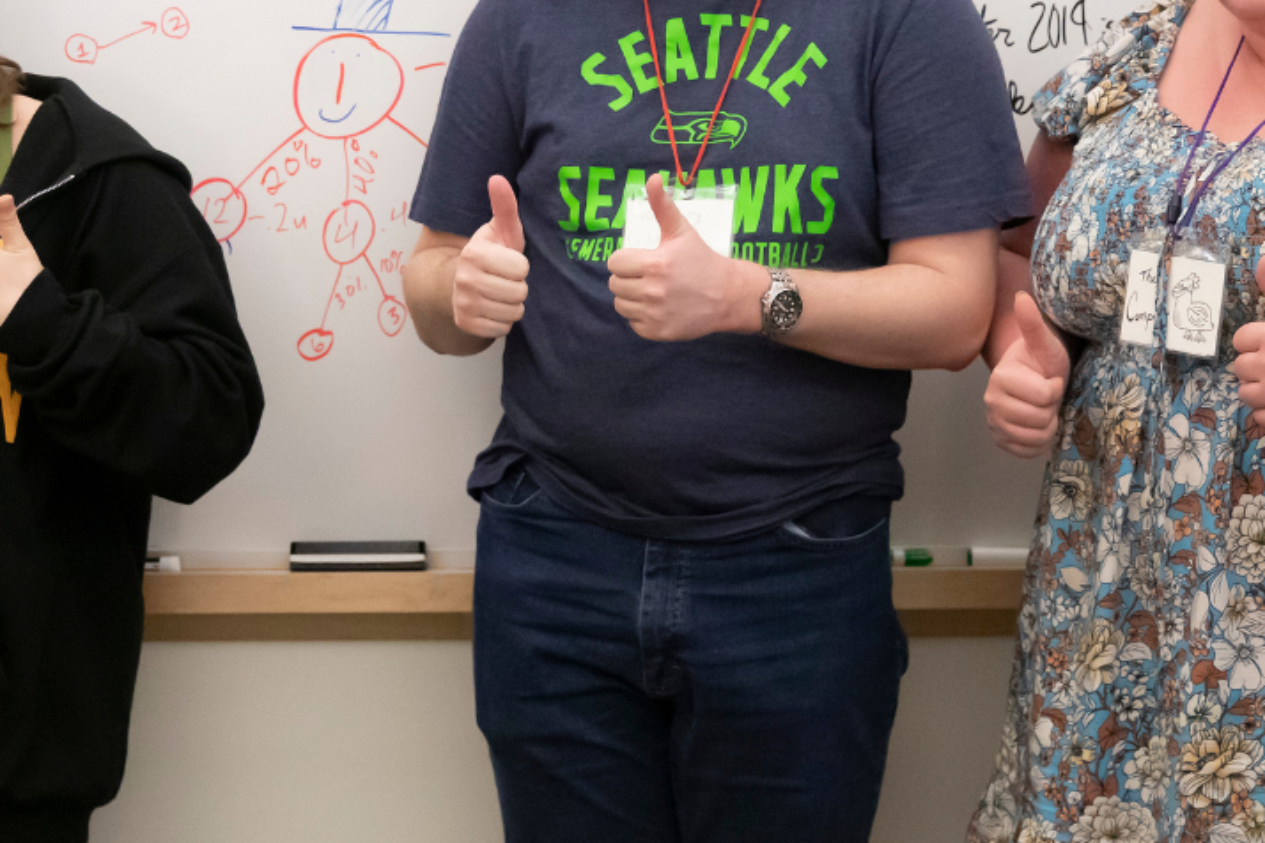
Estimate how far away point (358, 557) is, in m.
1.93
